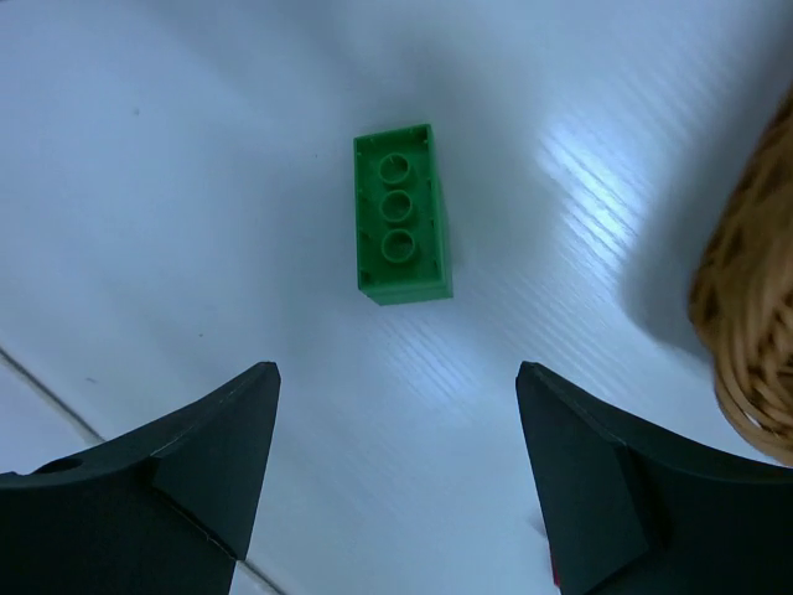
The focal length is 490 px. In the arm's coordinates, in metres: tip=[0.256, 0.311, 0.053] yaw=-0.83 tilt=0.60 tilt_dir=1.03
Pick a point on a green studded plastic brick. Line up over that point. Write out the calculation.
Green studded plastic brick: pixel (400, 216)
Going straight down, the gripper lands at: (429, 306)
Offset right in the image ~ -0.008 m
Offset up in the image ~ 0.043 m
Image right, in the arm's axes = (cos(yaw), sin(yaw)) = (cos(-0.83), sin(-0.83)) = (0.675, -0.738)
Image up, in the arm's axes = (-sin(yaw), cos(yaw)) = (0.738, 0.675)
Move = offset right * image right + offset up * image up = -0.008 * (0.675, -0.738) + 0.043 * (0.738, 0.675) = (0.026, 0.035) m
New position = tip + move = (0.256, 0.311) + (0.026, 0.035) = (0.282, 0.346) m
Distance to move = sqrt(0.026**2 + 0.035**2) = 0.044 m
Already lined up (within 0.02 m)? 0.044 >= 0.02, so no
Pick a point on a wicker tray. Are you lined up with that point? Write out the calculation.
Wicker tray: pixel (741, 291)
Going straight down, the gripper lands at: (429, 306)
Offset right in the image ~ 0.102 m
Offset up in the image ~ 0.025 m
Image right, in the arm's axes = (cos(yaw), sin(yaw)) = (cos(-0.83), sin(-0.83)) = (0.675, -0.738)
Image up, in the arm's axes = (-sin(yaw), cos(yaw)) = (0.738, 0.675)
Move = offset right * image right + offset up * image up = 0.102 * (0.675, -0.738) + 0.025 * (0.738, 0.675) = (0.087, -0.058) m
New position = tip + move = (0.256, 0.311) + (0.087, -0.058) = (0.343, 0.253) m
Distance to move = sqrt(0.087**2 + (-0.058)**2) = 0.105 m
Lined up (within 0.02 m)? 0.105 >= 0.02, so no
